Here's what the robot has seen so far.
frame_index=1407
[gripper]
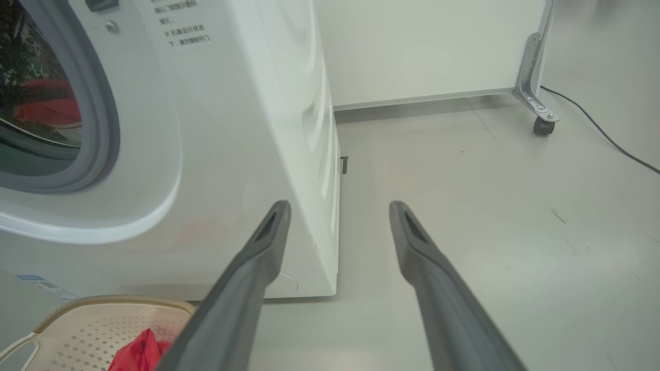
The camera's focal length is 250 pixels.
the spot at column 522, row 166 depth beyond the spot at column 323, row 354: 8.7 in
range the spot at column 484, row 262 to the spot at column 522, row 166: 11.7 in
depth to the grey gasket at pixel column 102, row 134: 8.6 in
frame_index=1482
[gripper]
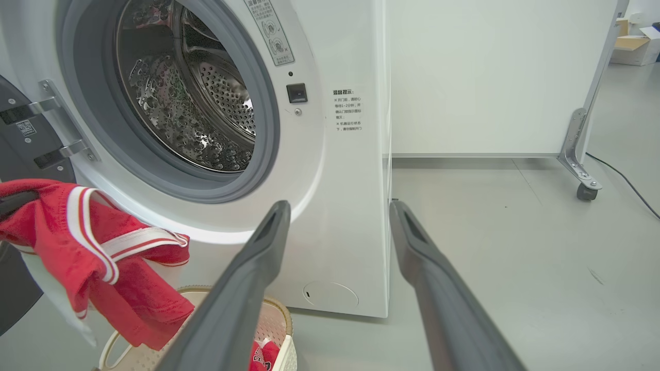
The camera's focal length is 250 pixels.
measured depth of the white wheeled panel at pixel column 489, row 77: 26.4 in
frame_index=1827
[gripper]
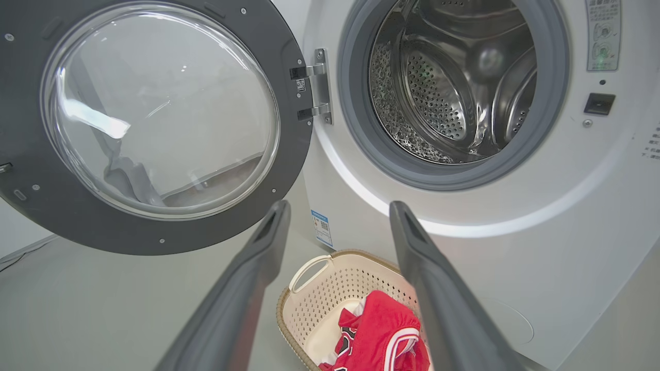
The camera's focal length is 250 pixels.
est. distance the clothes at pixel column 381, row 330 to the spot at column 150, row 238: 14.4 in
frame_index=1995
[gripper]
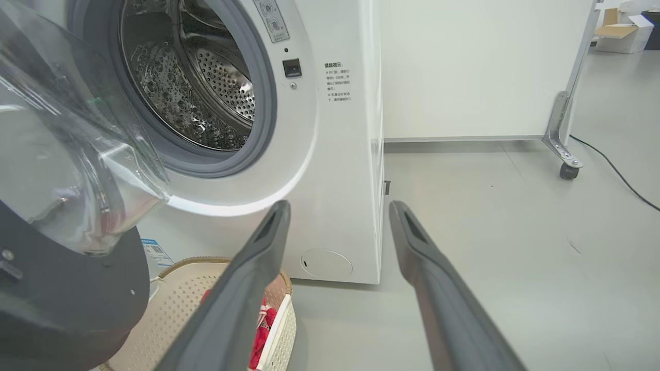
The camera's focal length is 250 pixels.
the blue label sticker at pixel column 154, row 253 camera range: 22.7 in
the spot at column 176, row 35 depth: 23.2 in
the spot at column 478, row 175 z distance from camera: 31.1 in
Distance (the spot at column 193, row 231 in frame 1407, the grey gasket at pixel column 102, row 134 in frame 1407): 5.1 in
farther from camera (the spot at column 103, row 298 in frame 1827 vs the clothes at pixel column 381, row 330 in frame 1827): The spot at column 103, row 298 in frame 1827
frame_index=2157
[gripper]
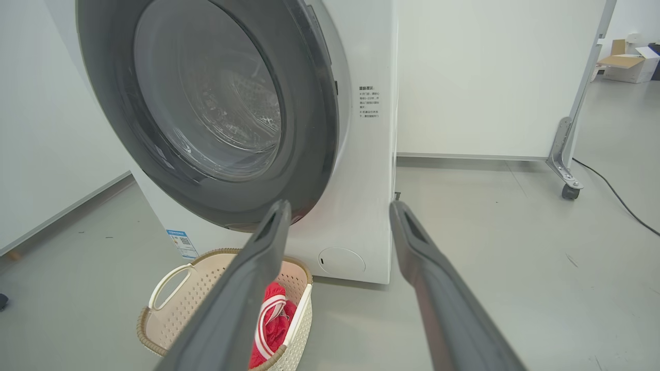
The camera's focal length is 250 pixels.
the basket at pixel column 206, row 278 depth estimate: 20.8 in
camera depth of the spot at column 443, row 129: 34.4 in
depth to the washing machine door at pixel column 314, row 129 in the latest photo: 12.1 in
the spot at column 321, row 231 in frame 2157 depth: 19.4 in
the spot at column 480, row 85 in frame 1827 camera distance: 22.3 in
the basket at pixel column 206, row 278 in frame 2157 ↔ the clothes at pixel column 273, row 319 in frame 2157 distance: 7.1 in
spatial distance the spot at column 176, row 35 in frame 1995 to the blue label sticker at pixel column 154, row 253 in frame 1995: 20.3 in
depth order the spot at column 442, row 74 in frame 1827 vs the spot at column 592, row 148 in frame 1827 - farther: The spot at column 442, row 74 in frame 1827
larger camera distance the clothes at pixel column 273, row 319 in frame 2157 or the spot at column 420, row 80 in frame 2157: The spot at column 420, row 80 in frame 2157
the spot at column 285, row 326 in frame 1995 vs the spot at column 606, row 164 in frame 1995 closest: The spot at column 285, row 326 in frame 1995
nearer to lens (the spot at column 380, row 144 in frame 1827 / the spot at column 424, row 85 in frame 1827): The spot at column 380, row 144 in frame 1827
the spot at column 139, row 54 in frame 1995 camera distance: 18.7 in
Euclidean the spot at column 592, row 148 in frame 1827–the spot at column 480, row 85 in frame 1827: 14.8 in
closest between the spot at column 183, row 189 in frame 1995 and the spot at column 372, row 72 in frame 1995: The spot at column 372, row 72 in frame 1995
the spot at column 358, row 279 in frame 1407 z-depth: 17.3 in
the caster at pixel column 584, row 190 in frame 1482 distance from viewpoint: 26.1 in
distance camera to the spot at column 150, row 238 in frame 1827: 14.3 in
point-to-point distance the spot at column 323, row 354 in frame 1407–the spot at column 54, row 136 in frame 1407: 18.5 in
